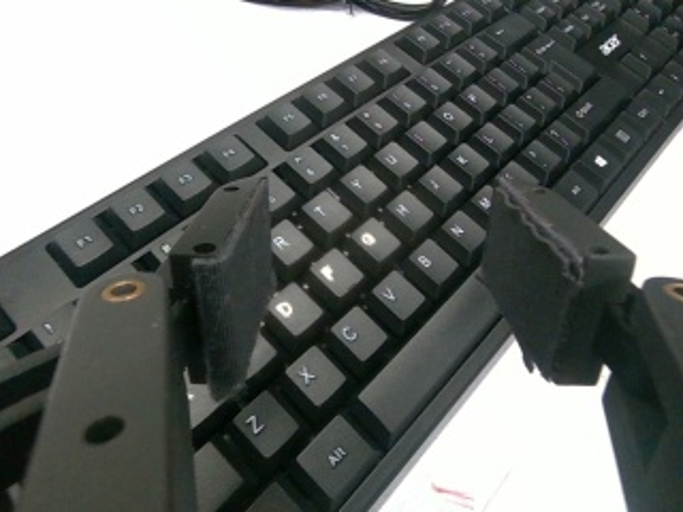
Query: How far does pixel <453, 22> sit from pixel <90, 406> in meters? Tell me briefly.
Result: roughly 0.233m
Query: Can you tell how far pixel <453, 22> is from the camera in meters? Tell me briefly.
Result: It's roughly 0.227m from the lens.
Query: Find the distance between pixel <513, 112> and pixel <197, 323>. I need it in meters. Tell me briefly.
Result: About 0.173m.
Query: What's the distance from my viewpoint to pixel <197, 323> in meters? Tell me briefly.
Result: Depth: 0.083m.
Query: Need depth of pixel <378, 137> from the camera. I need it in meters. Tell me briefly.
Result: Roughly 0.183m.
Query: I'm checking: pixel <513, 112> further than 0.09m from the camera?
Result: Yes
